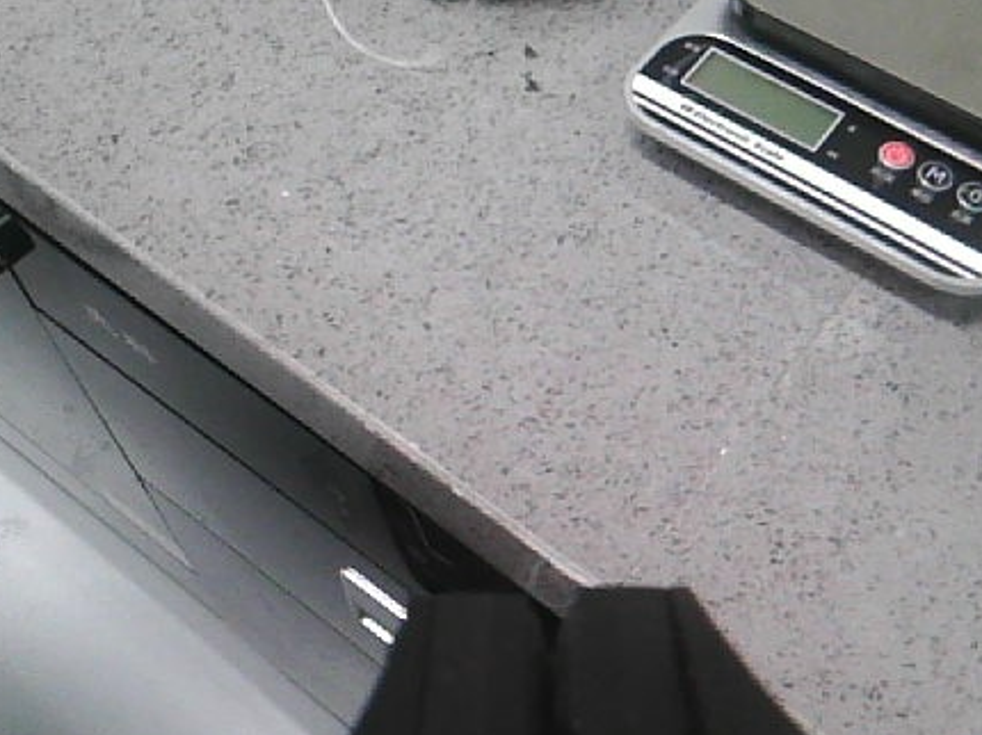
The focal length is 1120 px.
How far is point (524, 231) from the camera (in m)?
0.390
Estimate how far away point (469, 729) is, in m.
0.087
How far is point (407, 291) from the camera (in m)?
0.376
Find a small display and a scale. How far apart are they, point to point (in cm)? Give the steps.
Small display: pixel (802, 119), depth ≈ 39.0 cm
Scale: pixel (910, 67), depth ≈ 38.6 cm
Offset across the image ≈ 3.9 cm
Depth offset = 39.0 - 38.6 = 0.4 cm
Straight-line distance = sqrt(offset across the image^2 + depth offset^2) = sqrt(3.9^2 + 0.4^2) = 3.9 cm
